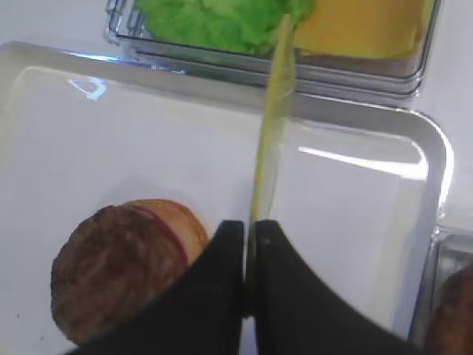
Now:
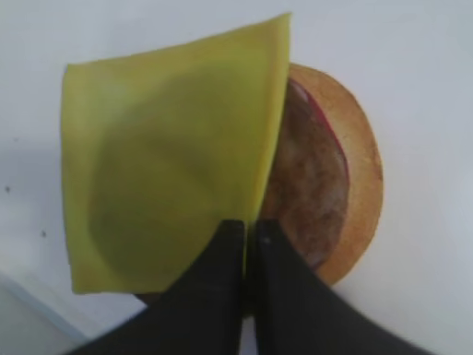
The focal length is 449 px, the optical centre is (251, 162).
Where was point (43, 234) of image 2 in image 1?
[42, 338]
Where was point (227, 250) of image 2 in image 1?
on the gripper
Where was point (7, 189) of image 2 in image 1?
[20, 316]
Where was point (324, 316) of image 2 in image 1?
on the gripper
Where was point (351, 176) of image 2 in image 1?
[185, 252]
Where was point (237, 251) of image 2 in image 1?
on the gripper
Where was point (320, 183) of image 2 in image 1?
[158, 260]
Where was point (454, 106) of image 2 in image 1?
[243, 198]
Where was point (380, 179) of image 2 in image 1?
hidden
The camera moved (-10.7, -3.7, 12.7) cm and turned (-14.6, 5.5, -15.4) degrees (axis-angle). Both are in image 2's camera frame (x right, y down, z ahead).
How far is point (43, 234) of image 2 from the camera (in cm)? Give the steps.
Match in image 1: (42, 338)
Lens distortion: small
Corrected for the turn = (42, 338) rotated by (14.6, -5.5, 15.4) degrees = (-26, 156)
Parallax in y = 156 - 234 = -78 px
Pixels from centre = 156 - 162 = -6 px
Depth = (focal length × move down - pixels from centre × move ahead) / parallax = (449 × (-3.7) - (-6) × 12.7) / (-78) = (-1661.3 - (-76.2)) / (-78) = -1585.1 / (-78) = 20.3 cm
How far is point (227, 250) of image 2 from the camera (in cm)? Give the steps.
Match in image 1: it moves with the camera, so can't triangulate
Estimated depth ≈ 9.8 cm
